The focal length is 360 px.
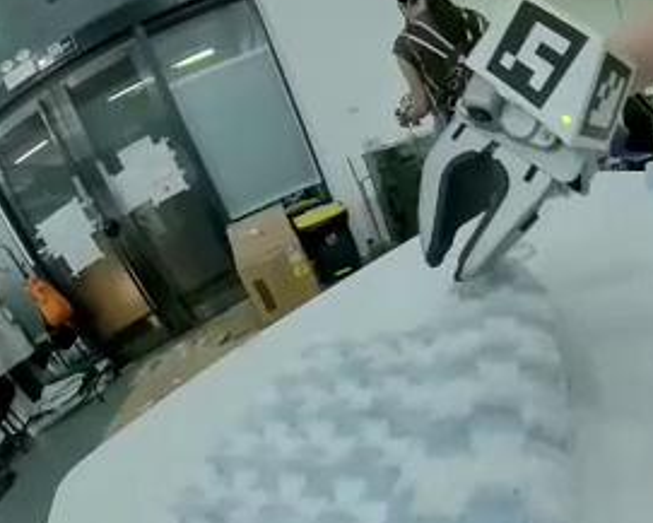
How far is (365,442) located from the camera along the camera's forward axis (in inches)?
9.17

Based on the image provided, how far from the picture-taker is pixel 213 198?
331.0 centimetres

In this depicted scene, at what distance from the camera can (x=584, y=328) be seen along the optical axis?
269 millimetres

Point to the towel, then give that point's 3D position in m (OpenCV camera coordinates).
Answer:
[381,444], at (0.036, 0.123, 0.223)

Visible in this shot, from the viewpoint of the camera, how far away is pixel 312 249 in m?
2.996

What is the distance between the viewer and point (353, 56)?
309.1cm

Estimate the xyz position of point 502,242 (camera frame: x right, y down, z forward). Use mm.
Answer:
(124, -19, 249)

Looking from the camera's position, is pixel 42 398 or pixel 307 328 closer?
pixel 307 328

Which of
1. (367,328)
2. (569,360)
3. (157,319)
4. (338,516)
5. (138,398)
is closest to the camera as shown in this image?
(338,516)

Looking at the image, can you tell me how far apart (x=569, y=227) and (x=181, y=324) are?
3.454 m

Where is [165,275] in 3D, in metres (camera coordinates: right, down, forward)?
(-1.464, 0.080, 3.306)

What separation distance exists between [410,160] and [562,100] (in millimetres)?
2496

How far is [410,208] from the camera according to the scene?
2682mm

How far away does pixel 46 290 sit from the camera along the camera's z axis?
2.712 m

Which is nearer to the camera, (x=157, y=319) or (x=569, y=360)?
(x=569, y=360)

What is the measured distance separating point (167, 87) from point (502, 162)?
348.6 centimetres

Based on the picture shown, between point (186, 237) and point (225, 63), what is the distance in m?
1.518

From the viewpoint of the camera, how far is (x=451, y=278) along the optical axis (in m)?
0.477
